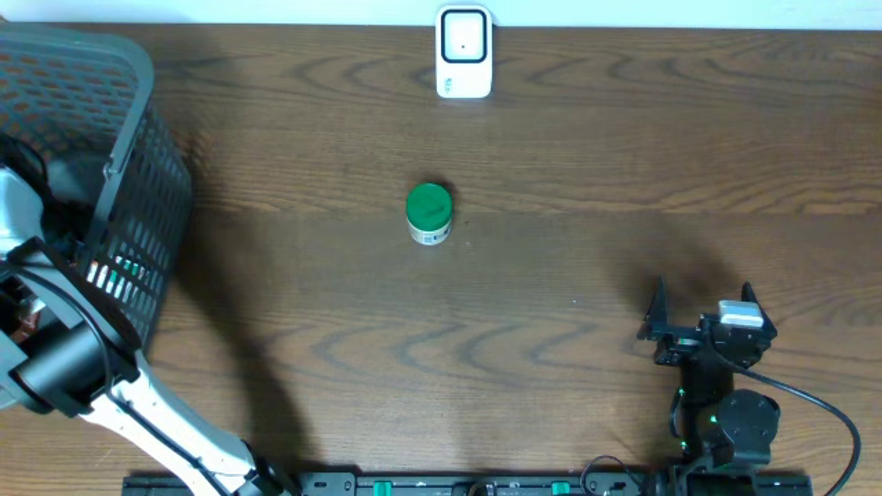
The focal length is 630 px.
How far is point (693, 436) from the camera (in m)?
0.666
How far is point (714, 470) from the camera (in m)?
0.640
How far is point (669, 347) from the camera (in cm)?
69.5
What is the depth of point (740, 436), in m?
0.586
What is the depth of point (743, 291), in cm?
75.0
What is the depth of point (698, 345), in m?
0.694
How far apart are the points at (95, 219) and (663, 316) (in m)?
0.727
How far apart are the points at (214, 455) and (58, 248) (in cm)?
35.3
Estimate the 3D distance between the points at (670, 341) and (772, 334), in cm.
11.2
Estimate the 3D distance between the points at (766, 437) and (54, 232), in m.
0.806
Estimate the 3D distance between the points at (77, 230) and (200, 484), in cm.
38.1
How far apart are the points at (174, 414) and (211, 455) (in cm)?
6.7
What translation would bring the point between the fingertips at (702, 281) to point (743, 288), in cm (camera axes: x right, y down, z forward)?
4.6, 0.8, -0.9
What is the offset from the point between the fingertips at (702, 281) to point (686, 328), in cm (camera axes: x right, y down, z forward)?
-4.1, 4.9, -5.9
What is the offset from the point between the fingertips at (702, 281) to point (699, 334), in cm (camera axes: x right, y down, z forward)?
-2.9, 5.5, -6.3
